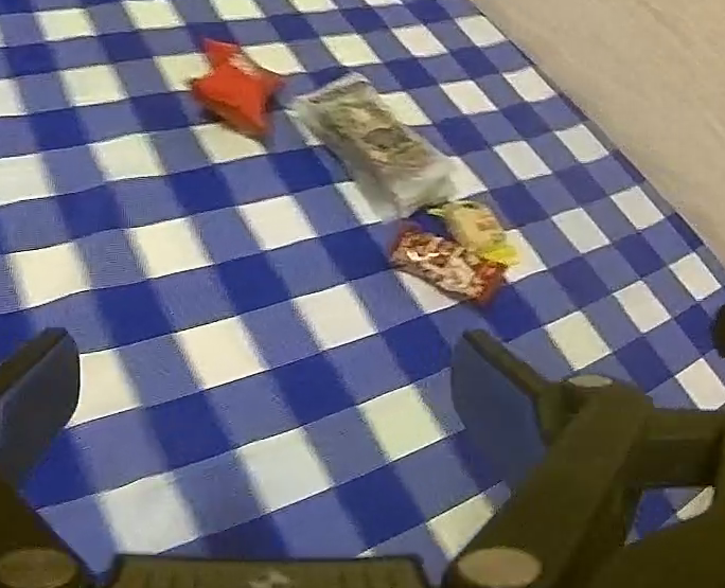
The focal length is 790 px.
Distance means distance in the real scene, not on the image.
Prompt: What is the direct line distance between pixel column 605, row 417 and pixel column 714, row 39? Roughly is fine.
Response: About 40 cm

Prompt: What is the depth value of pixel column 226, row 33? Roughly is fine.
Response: About 44 cm

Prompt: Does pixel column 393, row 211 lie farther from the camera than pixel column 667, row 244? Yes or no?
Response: No

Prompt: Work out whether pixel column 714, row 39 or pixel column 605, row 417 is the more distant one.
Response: Pixel column 714, row 39

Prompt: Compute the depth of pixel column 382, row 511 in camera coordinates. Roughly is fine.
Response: About 30 cm

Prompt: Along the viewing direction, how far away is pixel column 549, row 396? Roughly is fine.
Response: About 11 cm

